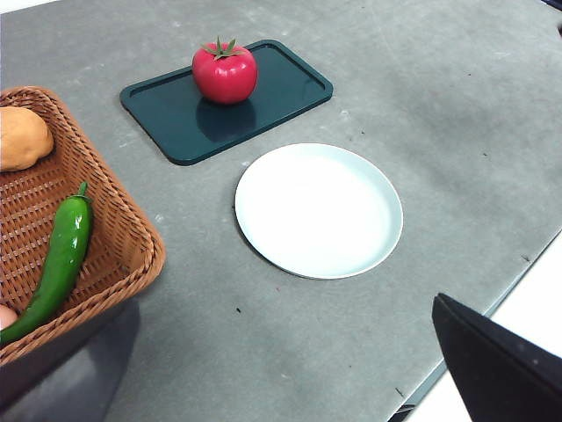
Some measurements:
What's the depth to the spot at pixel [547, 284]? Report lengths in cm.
43.1 cm
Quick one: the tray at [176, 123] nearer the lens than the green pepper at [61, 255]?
no
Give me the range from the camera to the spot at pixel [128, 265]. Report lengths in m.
0.371 m
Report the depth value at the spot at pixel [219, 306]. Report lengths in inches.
14.9 in
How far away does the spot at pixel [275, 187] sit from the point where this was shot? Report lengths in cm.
46.7 cm
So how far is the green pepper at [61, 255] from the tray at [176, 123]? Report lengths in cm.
22.9 cm
